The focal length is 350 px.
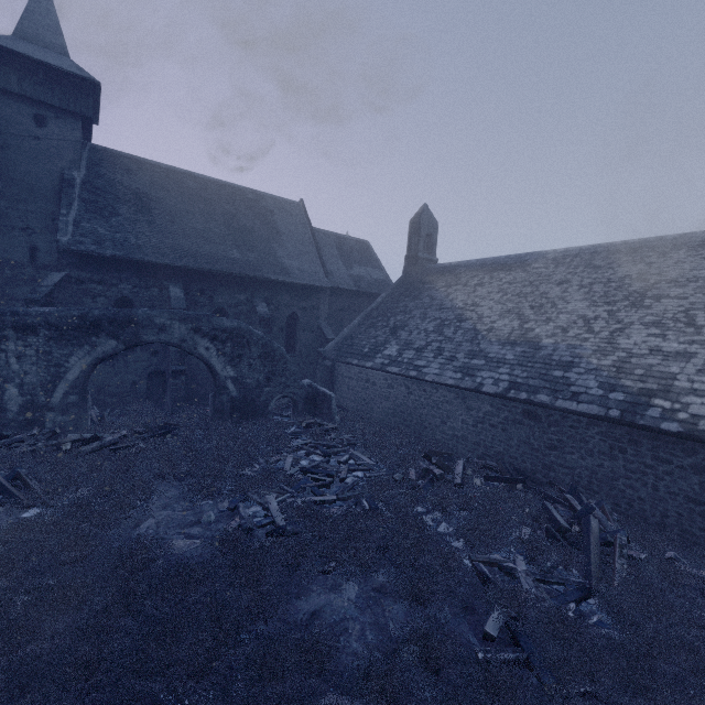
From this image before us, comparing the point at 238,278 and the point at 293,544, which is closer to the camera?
the point at 293,544

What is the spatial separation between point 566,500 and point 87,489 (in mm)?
12535

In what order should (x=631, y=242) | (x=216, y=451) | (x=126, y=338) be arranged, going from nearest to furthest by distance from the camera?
(x=216, y=451) < (x=126, y=338) < (x=631, y=242)

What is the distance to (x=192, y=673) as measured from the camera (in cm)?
445

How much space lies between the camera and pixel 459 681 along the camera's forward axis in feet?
14.6

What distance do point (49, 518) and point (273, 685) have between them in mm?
5975

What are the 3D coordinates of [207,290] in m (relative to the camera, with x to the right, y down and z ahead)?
(-7.58, -3.26, 18.44)

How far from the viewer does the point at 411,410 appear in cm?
1543

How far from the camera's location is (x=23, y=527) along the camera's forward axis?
7141mm

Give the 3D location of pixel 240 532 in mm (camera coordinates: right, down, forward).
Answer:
(-2271, 3658, 7160)

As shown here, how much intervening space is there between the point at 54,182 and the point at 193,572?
1920 cm

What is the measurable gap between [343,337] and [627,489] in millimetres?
15133

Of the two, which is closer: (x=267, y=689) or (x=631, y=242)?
(x=267, y=689)

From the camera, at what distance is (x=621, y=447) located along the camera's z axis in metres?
9.27

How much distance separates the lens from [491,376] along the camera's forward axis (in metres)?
12.7

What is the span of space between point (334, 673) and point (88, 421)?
12.9 metres

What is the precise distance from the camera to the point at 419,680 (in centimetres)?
451

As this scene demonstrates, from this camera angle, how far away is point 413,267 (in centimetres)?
2311

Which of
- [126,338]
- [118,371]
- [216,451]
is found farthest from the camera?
[118,371]

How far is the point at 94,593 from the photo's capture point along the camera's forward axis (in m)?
5.62

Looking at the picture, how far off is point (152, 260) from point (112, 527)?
1252 centimetres

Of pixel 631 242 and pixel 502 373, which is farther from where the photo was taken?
pixel 631 242

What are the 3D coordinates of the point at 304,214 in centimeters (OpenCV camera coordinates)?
(-340, -982, 2503)
